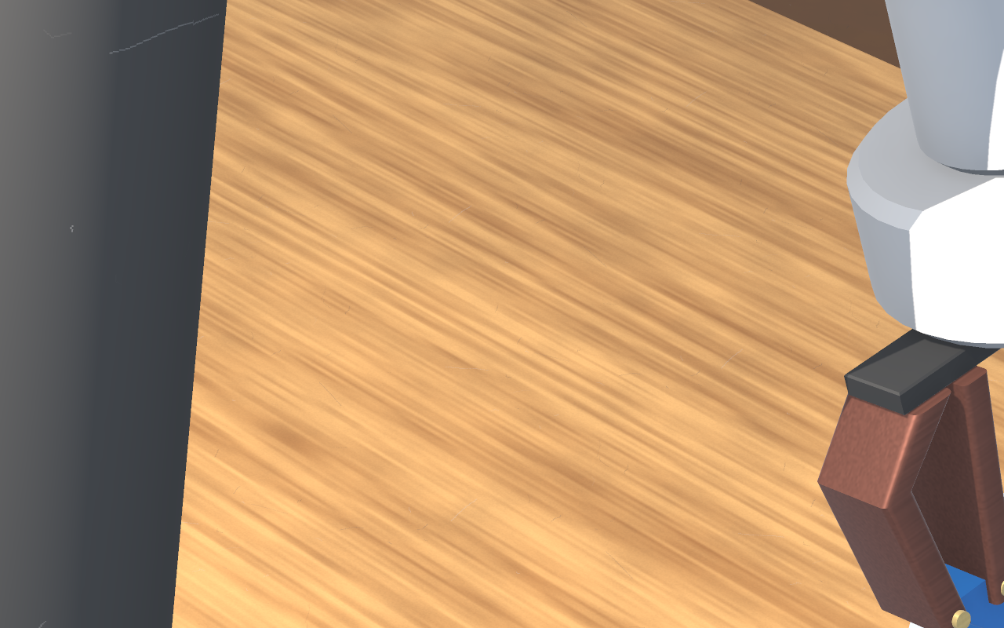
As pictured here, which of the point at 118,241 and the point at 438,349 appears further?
the point at 438,349

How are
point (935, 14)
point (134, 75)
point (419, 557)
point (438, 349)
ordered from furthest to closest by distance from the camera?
1. point (438, 349)
2. point (419, 557)
3. point (935, 14)
4. point (134, 75)

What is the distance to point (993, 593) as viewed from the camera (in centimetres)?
77.8

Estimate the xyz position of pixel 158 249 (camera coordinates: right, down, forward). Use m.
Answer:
(-0.067, -0.013, 0.665)

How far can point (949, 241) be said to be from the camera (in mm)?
740

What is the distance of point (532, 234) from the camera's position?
4.696 ft

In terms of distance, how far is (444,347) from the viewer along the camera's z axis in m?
1.35

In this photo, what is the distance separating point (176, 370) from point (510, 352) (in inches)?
26.30

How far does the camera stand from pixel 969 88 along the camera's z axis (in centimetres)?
73.7

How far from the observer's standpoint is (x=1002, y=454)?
4.284ft

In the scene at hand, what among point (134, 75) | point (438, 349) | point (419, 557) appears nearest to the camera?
point (134, 75)

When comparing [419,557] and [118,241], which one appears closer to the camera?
[118,241]

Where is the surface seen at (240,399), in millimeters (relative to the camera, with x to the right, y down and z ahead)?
(-101, 33, 1317)

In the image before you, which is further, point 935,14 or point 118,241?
point 935,14

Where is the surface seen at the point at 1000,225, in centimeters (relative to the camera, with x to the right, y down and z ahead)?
(10.8, -1.9, 73.4)

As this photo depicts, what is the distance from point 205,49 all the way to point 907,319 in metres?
0.19

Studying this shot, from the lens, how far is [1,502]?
68.3cm

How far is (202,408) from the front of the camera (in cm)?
131.1

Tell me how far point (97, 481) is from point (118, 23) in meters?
0.10

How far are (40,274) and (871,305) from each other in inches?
30.61

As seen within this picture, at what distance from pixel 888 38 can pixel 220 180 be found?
2.04 metres

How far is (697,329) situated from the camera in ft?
4.51

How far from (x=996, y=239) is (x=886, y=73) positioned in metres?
0.84
